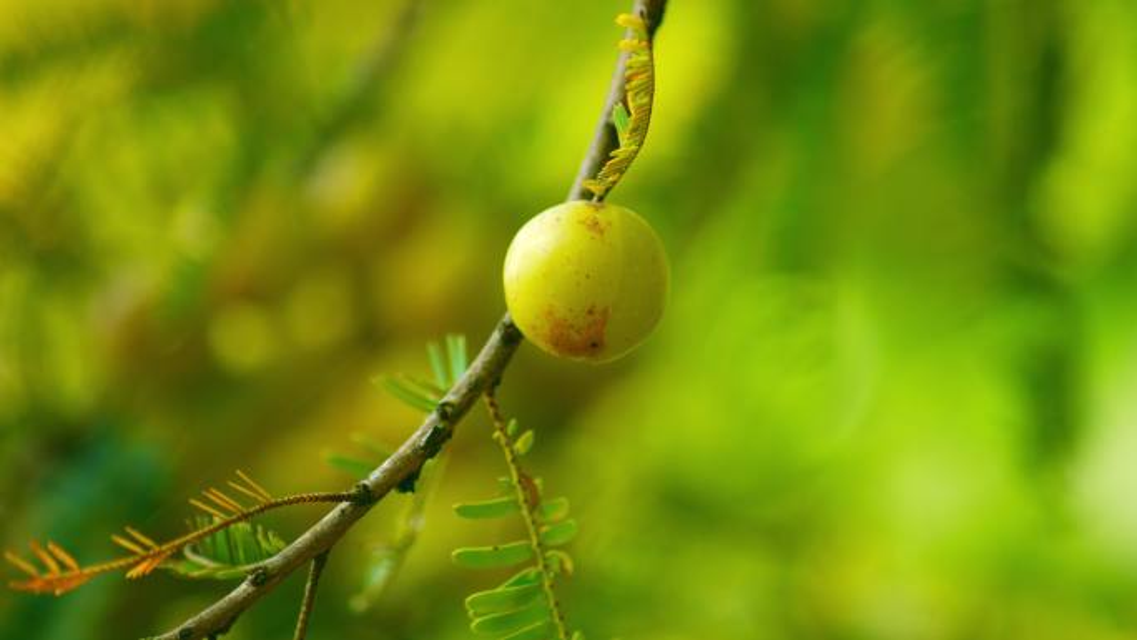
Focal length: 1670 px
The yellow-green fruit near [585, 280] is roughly 1.0 inches across.
